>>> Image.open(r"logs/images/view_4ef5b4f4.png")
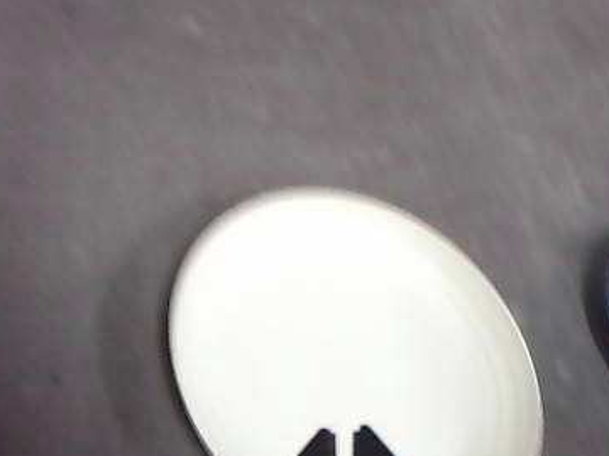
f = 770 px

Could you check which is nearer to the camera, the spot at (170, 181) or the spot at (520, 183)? the spot at (170, 181)
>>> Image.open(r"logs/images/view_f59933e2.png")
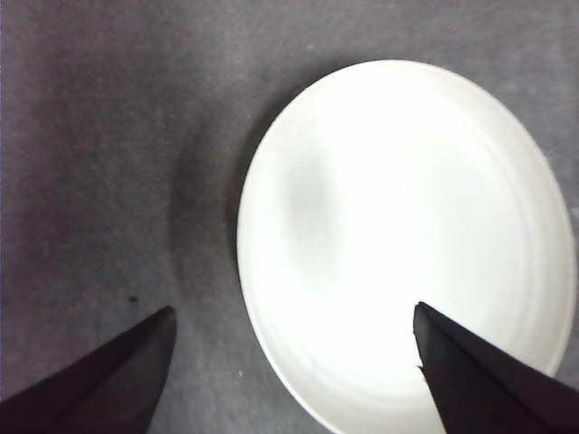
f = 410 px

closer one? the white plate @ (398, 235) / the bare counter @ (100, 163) the bare counter
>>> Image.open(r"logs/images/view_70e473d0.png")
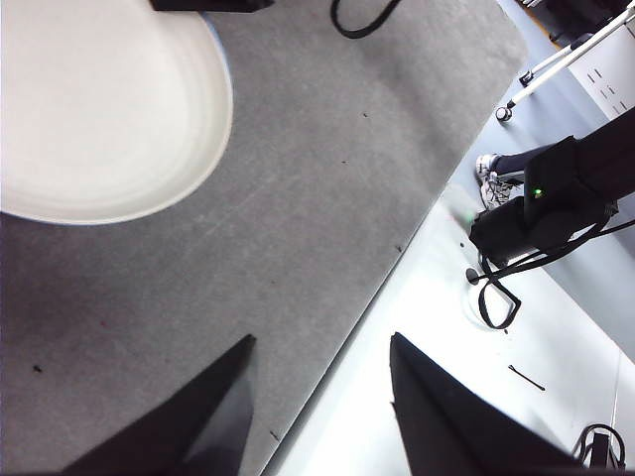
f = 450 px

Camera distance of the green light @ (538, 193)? about 47.6 cm
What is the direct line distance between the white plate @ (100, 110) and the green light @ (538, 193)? about 41.4 cm
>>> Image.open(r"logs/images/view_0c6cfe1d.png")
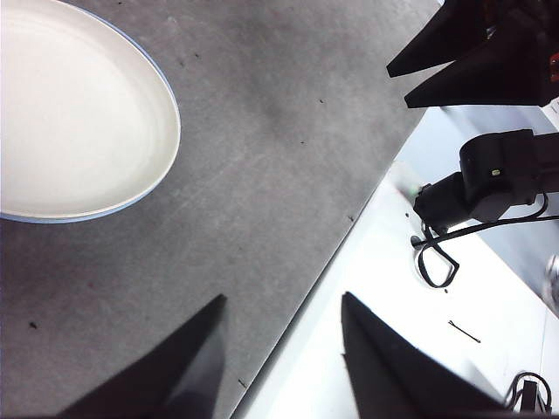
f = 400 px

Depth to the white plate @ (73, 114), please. about 31.4 cm
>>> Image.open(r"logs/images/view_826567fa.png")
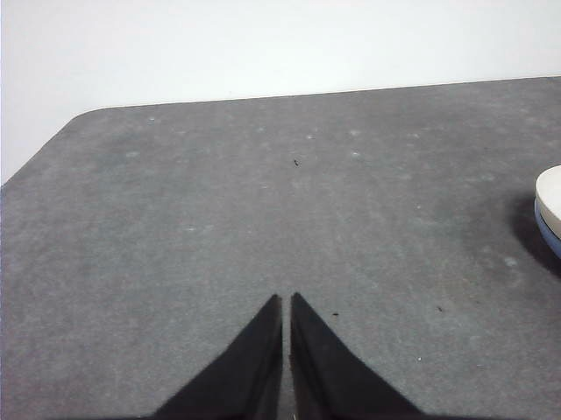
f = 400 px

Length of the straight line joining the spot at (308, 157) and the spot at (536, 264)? about 27.3 cm
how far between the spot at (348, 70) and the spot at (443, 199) about 39.4 cm
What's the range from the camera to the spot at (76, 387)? about 23.8 cm
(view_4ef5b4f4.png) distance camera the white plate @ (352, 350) about 40.6 cm
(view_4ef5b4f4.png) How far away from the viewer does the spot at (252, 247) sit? about 40.9 cm
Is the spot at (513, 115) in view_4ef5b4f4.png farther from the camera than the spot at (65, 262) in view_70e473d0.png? yes
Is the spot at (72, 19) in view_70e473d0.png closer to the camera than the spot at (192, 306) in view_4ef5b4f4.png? yes
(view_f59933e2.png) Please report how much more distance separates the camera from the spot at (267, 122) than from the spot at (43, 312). about 5.0 cm
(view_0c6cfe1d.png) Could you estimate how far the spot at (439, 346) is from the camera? about 45.6 cm
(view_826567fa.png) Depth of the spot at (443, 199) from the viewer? about 40.2 cm
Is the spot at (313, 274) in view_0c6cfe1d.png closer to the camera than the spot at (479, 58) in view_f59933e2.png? no
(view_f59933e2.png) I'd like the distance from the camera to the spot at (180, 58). about 21.7 cm
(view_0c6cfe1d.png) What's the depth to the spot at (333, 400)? about 35.9 cm
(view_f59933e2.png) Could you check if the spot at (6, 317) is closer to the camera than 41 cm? yes
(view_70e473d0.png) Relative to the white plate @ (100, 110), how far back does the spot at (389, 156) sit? about 21.4 cm
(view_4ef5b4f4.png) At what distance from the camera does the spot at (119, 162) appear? about 42.5 cm
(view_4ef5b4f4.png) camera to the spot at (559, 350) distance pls about 47.0 cm
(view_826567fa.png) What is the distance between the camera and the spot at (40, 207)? about 41.8 cm
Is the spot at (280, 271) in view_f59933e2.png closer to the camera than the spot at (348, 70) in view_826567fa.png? yes
